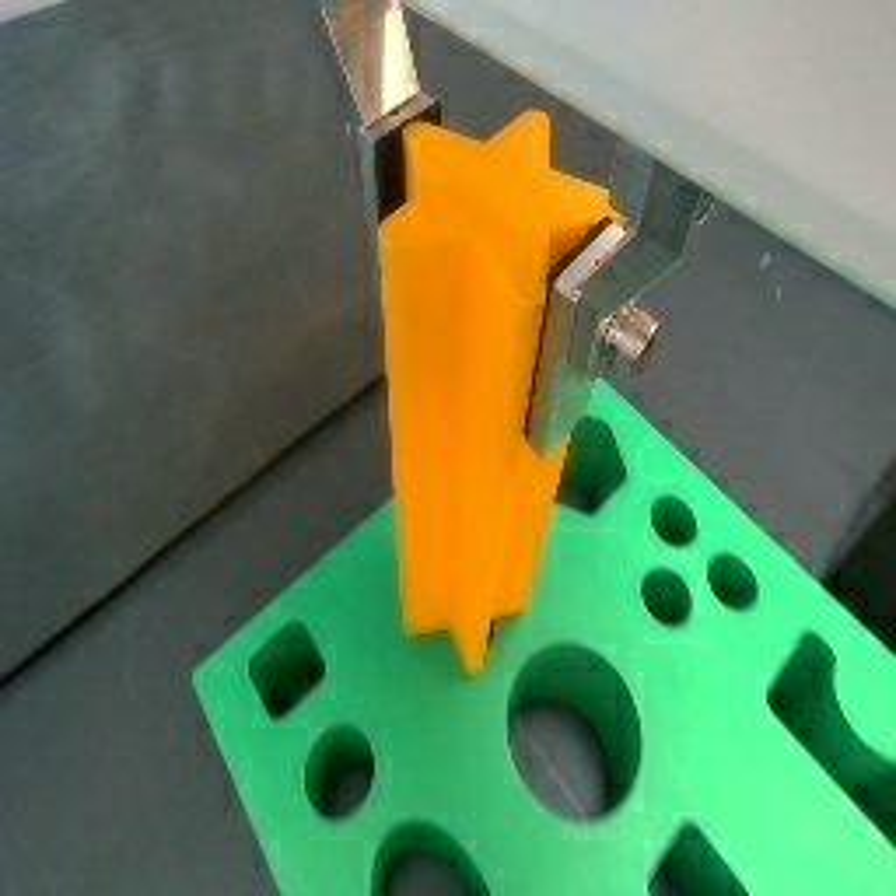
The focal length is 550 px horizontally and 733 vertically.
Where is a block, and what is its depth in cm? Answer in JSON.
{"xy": [743, 719], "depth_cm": 21.5}
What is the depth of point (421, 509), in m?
0.173
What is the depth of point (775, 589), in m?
0.241
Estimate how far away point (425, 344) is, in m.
0.134
